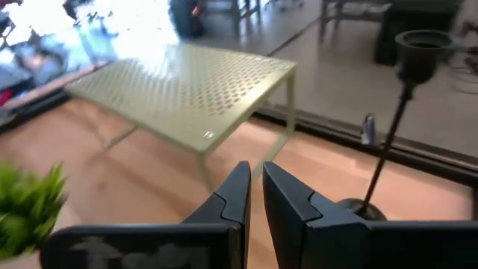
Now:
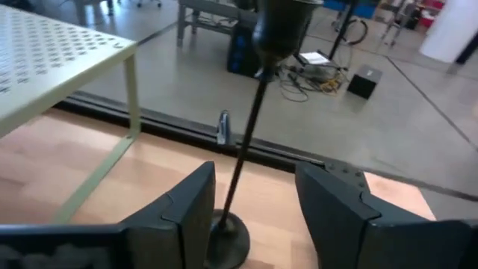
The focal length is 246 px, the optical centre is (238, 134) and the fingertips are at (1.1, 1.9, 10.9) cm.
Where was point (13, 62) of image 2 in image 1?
[223, 94]
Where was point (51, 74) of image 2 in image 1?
[242, 100]
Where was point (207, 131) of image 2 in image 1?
[352, 132]
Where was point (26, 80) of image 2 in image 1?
[231, 106]
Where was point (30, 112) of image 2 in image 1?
[234, 127]
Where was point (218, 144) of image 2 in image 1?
[362, 144]
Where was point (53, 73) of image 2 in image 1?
[243, 99]
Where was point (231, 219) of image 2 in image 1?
[371, 208]
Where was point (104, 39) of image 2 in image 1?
[274, 64]
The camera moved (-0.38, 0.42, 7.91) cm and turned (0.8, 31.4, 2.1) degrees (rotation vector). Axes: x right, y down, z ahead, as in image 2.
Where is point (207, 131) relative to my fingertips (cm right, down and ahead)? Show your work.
Match in image 1: (352, 132)
Lens distortion: small
Corrected for the turn = (352, 132) rotated by (-0.8, -31.4, -2.1) degrees = (210, 134)
Shift in x = 210 - 207 = 3 px, too small to triangulate
Estimated depth ≈ 37.0 cm
Right of the camera ≈ -4.7 cm
Down from the camera ≈ -0.3 cm
From the fingertips = (right, down, depth) - fingertips = (-4.7, -0.3, 37.0) - (1.1, 1.9, 10.9) = (-5.8, -2.2, 26.1) cm
Between the fingers? no
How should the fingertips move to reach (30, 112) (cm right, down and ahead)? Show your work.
Match in image 1: (234, 127)
Lens distortion: too large to triangulate
Estimated depth ≈ 16.1 cm
Right of the camera ≈ -13.9 cm
Down from the camera ≈ -1.4 cm
From the fingertips = (right, down, depth) - fingertips = (-13.9, -1.4, 16.1) - (1.1, 1.9, 10.9) = (-15.0, -3.3, 5.2) cm
Between the fingers? no
